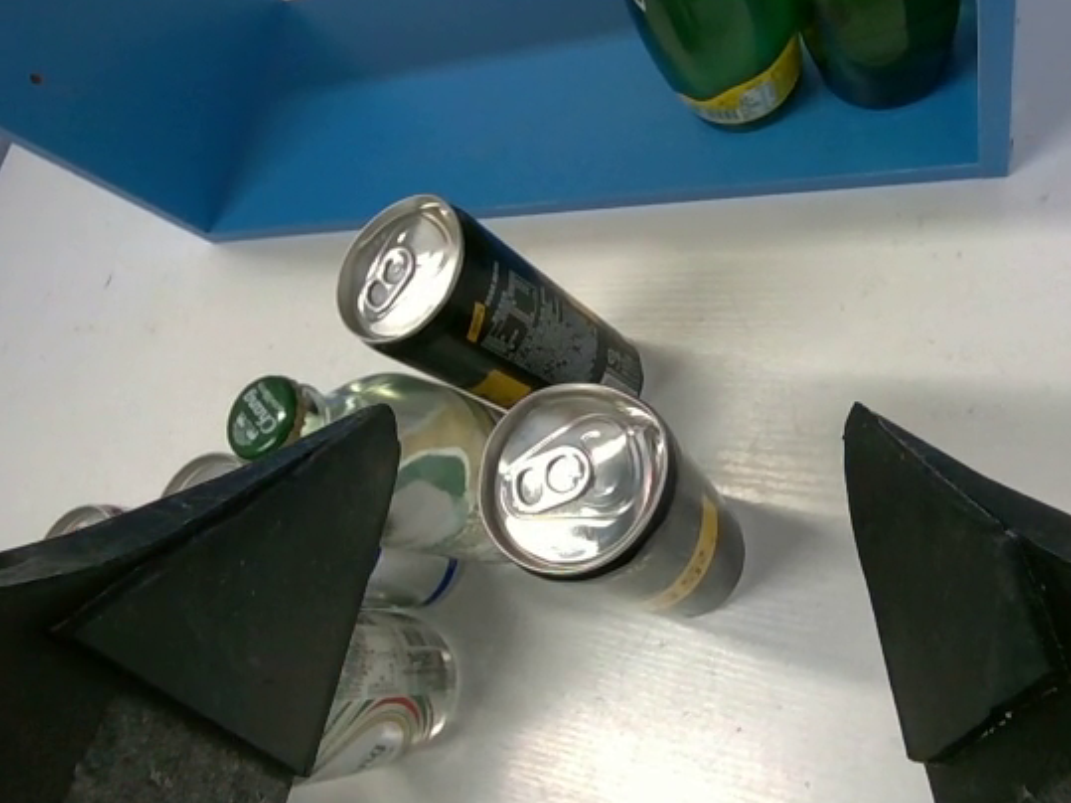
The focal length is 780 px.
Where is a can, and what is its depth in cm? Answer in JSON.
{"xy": [595, 495], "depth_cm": 21.1}
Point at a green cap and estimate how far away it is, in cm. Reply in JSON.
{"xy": [267, 414], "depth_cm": 23.5}
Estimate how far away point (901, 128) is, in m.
0.357
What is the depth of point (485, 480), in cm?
22.2
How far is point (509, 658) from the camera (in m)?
0.358
